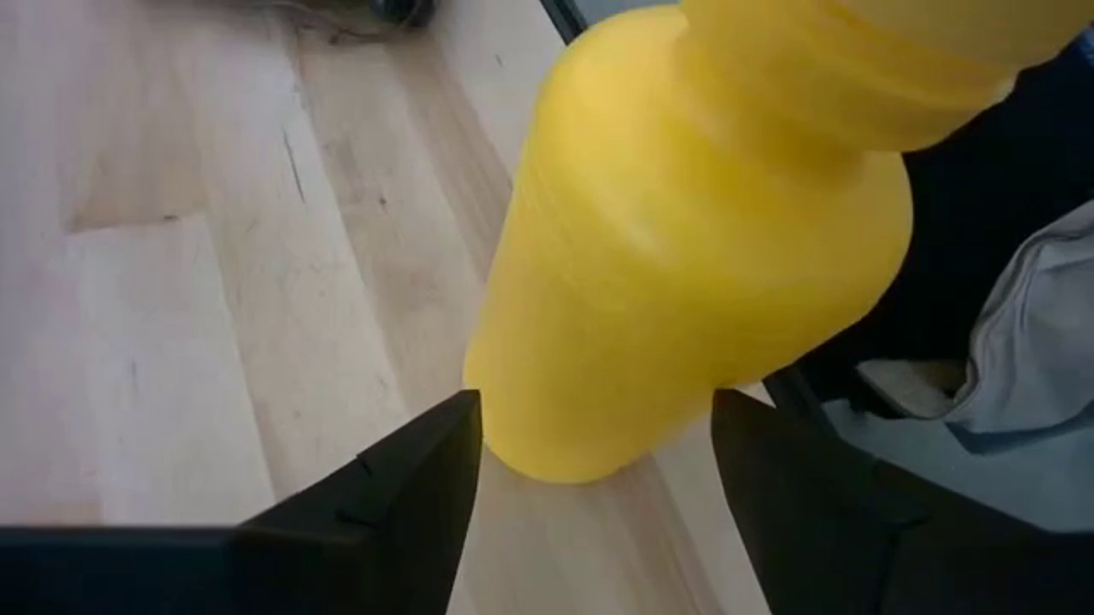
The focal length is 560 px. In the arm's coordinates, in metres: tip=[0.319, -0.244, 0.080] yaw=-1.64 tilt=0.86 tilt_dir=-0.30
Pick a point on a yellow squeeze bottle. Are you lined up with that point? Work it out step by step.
Yellow squeeze bottle: at (708, 224)
Spot straight below the gripper: (511, 490)
Error right in the picture ≈ 0.001 m
Error up in the picture ≈ 0.014 m
Picture right, in the arm's axes = (cos(yaw), sin(yaw)) = (cos(-1.64), sin(-1.64)) = (-0.069, -0.998)
Picture up, in the arm's axes = (-sin(yaw), cos(yaw)) = (0.998, -0.069)
Move = error right · picture right + error up · picture up = 0.001 · (-0.069, -0.998) + 0.014 · (0.998, -0.069) = (0.014, -0.002) m
New position = tip + move = (0.319, -0.244) + (0.014, -0.002) = (0.333, -0.246) m
Length of the move = √(0.014² + (-0.002)²) = 0.014 m
Lined up (within 0.02 m)? 0.014 < 0.02, so yes
